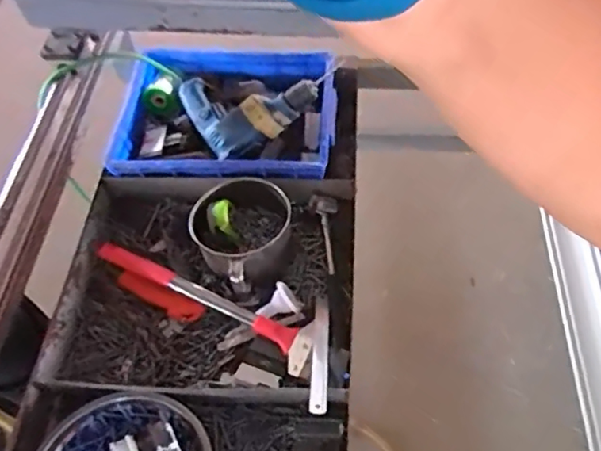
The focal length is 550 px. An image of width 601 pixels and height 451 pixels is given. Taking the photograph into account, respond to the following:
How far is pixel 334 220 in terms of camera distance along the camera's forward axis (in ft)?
2.935

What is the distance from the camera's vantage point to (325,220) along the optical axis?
0.879m

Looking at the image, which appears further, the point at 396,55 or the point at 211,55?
the point at 211,55

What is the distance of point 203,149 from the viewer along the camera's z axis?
0.925 meters

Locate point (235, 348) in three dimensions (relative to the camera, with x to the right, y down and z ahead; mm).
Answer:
(-85, 171, 778)

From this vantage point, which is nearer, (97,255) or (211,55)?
(97,255)

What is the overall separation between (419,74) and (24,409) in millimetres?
677

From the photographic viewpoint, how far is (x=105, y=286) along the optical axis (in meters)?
0.863

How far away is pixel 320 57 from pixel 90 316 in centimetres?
57.0

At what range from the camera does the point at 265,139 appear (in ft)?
2.903

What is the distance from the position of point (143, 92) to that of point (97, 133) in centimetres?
45.0

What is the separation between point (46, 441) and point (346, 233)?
0.479 metres

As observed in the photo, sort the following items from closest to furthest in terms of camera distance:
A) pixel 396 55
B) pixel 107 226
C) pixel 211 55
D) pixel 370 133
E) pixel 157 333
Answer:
pixel 396 55, pixel 157 333, pixel 107 226, pixel 211 55, pixel 370 133

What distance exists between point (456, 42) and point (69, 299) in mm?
726

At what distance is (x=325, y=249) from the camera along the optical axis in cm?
86.9

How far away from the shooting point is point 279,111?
86.4 cm

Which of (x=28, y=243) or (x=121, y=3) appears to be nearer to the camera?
(x=28, y=243)

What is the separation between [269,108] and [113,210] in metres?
0.298

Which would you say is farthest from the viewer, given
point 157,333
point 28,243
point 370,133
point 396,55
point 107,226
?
point 370,133

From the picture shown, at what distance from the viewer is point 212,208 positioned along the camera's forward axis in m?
0.830

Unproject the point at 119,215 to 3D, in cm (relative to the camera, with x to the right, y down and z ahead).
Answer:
(-27.8, -1.5, 92.2)

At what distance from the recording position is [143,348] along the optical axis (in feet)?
2.696

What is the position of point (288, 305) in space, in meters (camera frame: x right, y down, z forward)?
(-0.012, 0.115, 0.794)
